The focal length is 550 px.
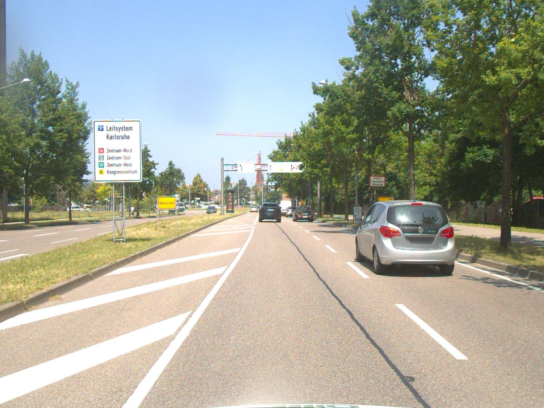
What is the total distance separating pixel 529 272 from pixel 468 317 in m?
5.13

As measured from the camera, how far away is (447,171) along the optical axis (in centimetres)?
4031

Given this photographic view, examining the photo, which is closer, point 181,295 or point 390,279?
point 181,295

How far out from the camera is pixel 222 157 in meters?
70.3

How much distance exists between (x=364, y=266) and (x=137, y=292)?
5.90m

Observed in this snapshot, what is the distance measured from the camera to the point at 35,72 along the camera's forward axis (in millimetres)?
43885

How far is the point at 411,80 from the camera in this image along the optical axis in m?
25.9

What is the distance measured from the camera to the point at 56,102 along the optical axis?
45444mm

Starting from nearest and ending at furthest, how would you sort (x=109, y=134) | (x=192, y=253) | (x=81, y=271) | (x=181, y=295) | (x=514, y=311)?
(x=514, y=311) → (x=181, y=295) → (x=81, y=271) → (x=192, y=253) → (x=109, y=134)

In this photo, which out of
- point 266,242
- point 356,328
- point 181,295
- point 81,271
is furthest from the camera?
point 266,242

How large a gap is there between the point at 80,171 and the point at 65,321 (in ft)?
171

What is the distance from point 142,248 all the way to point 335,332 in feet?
33.5

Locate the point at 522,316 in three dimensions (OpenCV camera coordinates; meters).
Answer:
(3.39, 1.46, 7.37)

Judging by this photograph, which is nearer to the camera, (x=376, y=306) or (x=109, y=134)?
(x=376, y=306)

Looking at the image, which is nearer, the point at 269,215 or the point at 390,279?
the point at 390,279

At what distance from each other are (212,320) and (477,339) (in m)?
3.21

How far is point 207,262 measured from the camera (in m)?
13.7

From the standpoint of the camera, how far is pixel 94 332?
6.42 m

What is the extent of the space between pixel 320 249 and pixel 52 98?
33.4 meters

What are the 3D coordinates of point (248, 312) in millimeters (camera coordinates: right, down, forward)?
(-321, 1424, 7543)

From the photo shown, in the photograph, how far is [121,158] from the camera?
18.7 metres

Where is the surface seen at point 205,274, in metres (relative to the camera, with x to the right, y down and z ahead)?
(-1.37, 1.41, 11.45)

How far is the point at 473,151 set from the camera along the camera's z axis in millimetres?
35630
